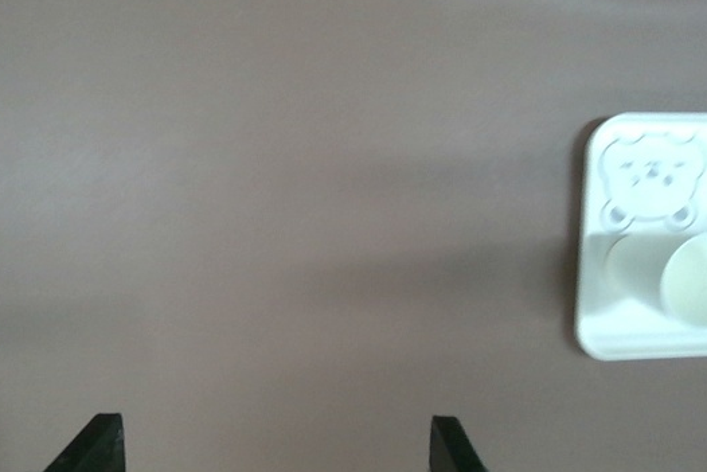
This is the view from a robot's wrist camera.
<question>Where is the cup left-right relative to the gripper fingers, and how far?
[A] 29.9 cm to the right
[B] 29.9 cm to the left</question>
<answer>A</answer>
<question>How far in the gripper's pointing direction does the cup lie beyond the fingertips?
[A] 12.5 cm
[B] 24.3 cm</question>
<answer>B</answer>
